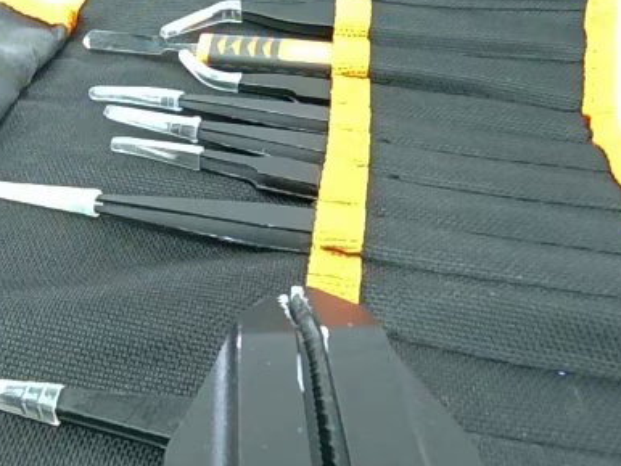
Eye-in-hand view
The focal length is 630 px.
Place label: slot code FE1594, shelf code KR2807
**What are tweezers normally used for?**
They are used for gripping and picking up small items.

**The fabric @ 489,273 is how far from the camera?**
130 millimeters

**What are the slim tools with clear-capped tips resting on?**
They are resting on a black fabric holder.

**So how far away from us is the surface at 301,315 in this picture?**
89 millimeters

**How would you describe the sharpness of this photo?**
Somewhat soft and grainy

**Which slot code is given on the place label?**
The slot code is FE1594.

